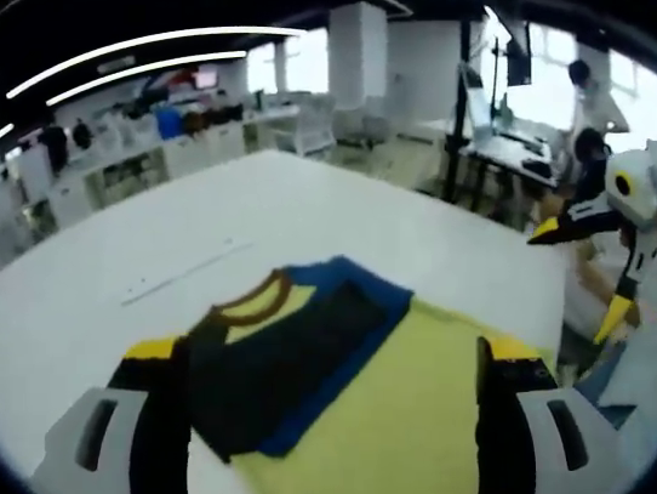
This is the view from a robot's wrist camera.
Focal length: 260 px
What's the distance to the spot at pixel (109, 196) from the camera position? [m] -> 2.66
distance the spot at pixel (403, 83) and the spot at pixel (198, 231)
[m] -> 4.71
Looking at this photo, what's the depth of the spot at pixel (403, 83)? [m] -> 3.84
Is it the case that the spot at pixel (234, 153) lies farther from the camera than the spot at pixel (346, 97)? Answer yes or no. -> no
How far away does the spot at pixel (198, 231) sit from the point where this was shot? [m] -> 0.53
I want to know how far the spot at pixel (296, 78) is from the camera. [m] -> 4.53
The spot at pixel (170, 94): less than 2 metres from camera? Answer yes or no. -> no
